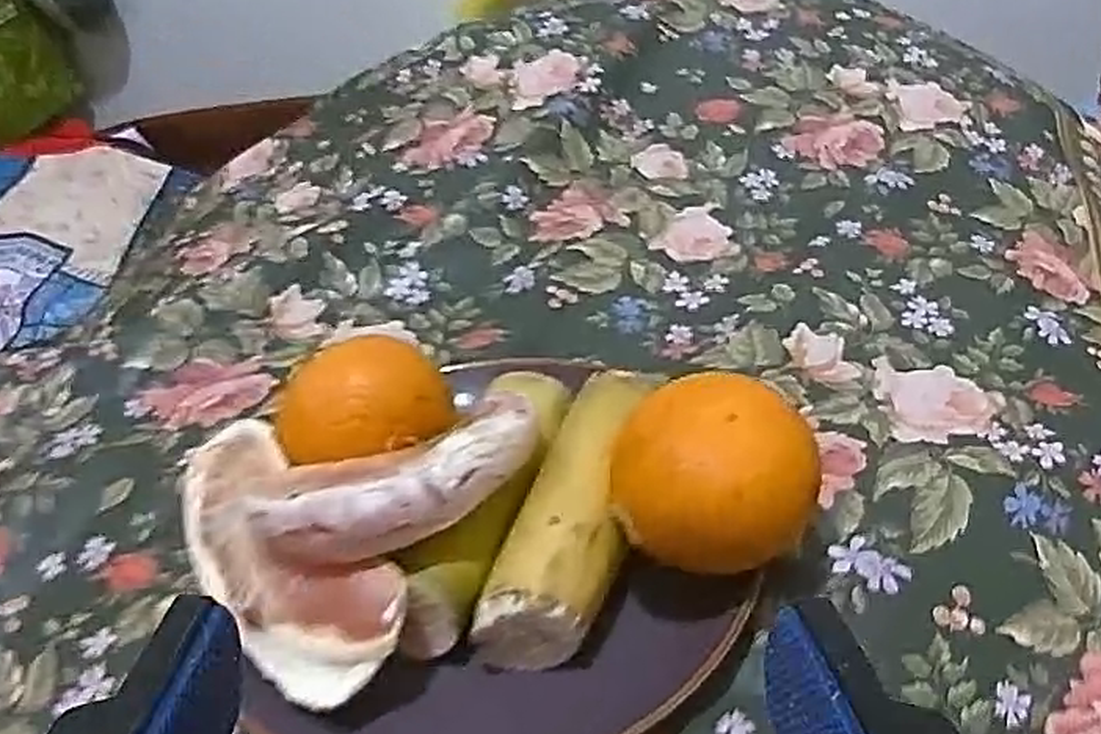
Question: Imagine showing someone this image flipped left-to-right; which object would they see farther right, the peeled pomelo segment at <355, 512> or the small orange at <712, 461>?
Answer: the peeled pomelo segment

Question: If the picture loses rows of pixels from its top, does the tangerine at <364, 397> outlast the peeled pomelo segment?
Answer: no

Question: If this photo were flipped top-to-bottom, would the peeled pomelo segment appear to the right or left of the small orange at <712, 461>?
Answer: left

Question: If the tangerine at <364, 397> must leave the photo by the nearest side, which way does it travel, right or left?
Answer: left

